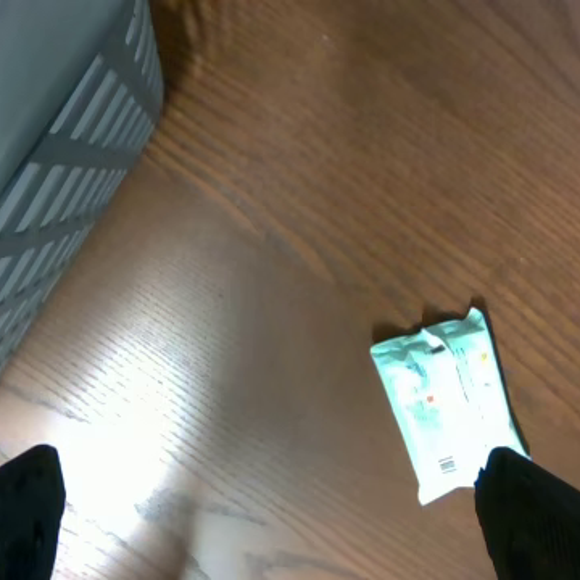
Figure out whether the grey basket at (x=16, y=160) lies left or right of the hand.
Pretty sure it's left.
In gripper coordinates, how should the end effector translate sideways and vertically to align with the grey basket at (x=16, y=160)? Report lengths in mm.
You'd move 56 millimetres to the left and 47 millimetres up.
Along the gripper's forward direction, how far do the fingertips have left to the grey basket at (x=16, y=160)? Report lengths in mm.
Something like 48 millimetres.
